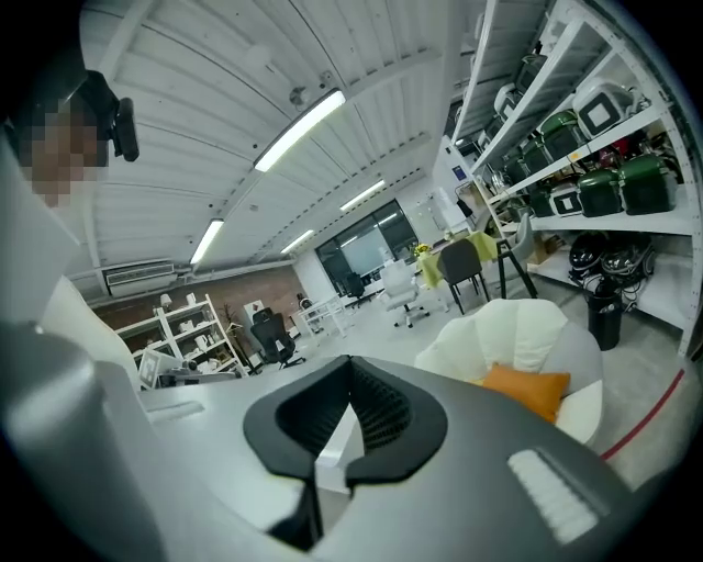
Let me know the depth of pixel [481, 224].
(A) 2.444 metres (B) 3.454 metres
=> (B)
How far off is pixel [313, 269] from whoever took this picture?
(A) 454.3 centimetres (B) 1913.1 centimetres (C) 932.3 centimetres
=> (A)
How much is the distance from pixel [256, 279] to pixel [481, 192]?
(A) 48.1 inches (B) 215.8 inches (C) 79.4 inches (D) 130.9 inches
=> (B)
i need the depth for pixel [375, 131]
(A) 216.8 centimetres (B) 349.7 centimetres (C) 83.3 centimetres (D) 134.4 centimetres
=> (A)
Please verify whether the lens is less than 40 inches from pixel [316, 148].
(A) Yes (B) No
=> (B)
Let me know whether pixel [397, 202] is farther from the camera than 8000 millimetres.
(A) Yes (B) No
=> (B)
